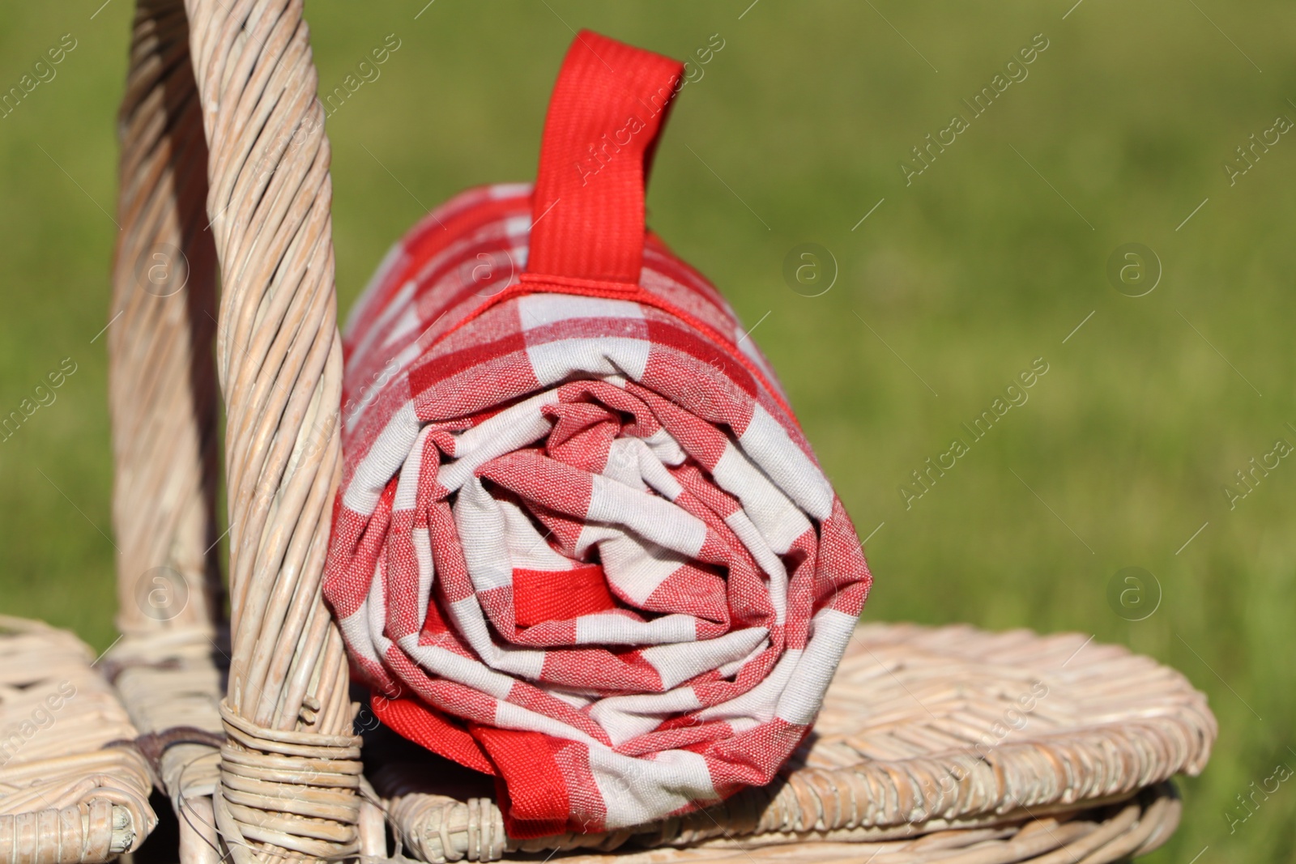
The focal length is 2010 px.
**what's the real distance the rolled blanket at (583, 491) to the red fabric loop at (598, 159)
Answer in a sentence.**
The estimated distance from the red fabric loop at (598, 159) to the rolled blanket at (583, 491) is 4 inches.

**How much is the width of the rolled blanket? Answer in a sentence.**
The rolled blanket has a width of 5 inches.

